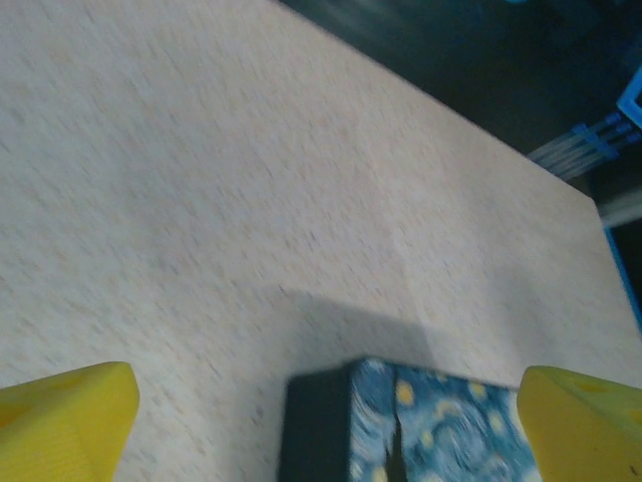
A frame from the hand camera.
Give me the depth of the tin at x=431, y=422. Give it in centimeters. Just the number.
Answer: 22.9
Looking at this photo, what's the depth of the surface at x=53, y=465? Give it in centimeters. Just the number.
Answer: 6.7
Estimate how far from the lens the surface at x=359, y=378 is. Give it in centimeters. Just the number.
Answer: 21.1
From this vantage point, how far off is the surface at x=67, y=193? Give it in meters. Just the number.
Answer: 0.233
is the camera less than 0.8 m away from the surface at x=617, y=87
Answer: Yes.
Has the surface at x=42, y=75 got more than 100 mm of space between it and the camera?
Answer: Yes.
